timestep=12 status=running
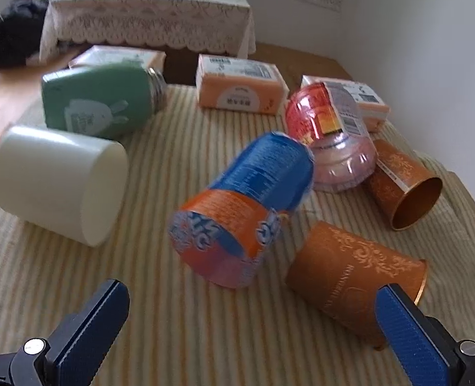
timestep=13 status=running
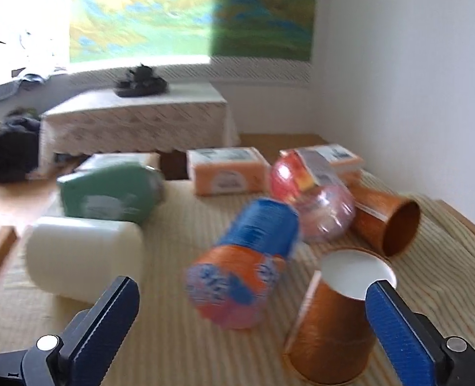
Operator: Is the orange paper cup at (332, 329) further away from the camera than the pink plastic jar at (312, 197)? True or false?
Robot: false
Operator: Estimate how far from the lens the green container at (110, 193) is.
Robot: 30.5 centimetres
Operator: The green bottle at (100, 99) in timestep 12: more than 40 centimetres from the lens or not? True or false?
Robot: false
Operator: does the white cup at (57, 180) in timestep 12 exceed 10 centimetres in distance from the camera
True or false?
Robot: true
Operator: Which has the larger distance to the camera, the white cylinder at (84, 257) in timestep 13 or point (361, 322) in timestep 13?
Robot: the white cylinder at (84, 257) in timestep 13
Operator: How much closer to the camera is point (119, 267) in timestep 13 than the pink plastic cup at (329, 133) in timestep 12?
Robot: 3.5 centimetres
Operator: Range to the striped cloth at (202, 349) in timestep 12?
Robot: 17.5 centimetres
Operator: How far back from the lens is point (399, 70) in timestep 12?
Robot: 113.3 centimetres
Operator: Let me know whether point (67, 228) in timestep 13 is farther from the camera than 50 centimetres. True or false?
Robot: false
